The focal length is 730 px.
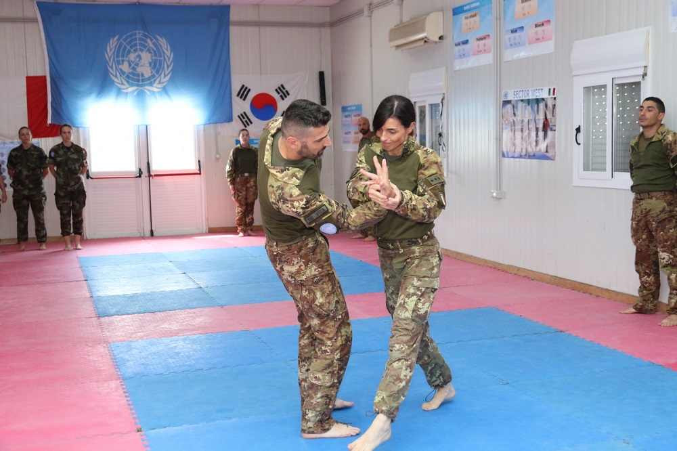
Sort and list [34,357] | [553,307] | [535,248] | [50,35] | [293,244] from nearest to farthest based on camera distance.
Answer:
1. [293,244]
2. [34,357]
3. [553,307]
4. [535,248]
5. [50,35]

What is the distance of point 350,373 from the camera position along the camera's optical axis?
4871mm

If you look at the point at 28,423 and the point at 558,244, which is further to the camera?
the point at 558,244

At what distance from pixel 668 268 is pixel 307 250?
12.3 feet

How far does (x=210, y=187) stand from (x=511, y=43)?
22.4 ft

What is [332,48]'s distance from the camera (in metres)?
13.8

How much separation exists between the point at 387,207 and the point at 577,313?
370cm

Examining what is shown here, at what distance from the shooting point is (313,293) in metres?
3.61

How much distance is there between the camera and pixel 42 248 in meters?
11.4

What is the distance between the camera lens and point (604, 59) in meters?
6.77

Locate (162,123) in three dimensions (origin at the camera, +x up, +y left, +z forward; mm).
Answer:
(1783, 3074, 12828)

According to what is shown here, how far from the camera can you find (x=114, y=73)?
12414mm

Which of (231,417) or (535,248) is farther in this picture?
(535,248)

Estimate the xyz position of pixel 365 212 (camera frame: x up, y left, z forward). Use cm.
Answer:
(6, -13, 343)

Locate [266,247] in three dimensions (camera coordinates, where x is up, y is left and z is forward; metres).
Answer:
(-0.11, 0.37, 3.78)

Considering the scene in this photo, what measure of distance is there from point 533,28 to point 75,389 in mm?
5823

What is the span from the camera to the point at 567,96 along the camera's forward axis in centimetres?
737

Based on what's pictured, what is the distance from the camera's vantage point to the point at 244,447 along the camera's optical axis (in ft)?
12.2

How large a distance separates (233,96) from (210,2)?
1.66 m

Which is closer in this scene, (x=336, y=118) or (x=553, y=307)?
(x=553, y=307)

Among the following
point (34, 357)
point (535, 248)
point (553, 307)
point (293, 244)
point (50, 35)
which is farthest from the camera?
point (50, 35)

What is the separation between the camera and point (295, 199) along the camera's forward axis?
333 cm

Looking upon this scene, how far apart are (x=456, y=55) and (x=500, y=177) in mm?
1834
